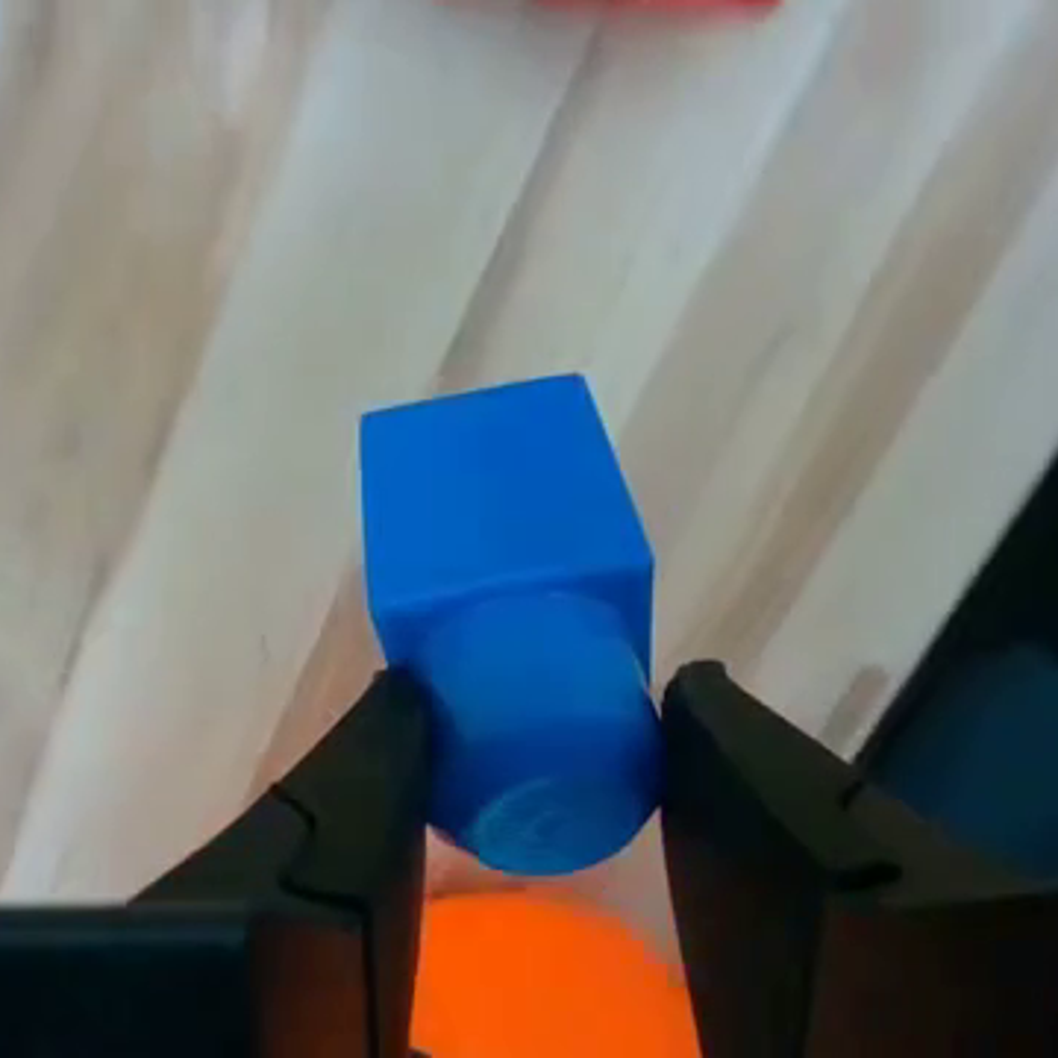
the blue block - width = 3 cm
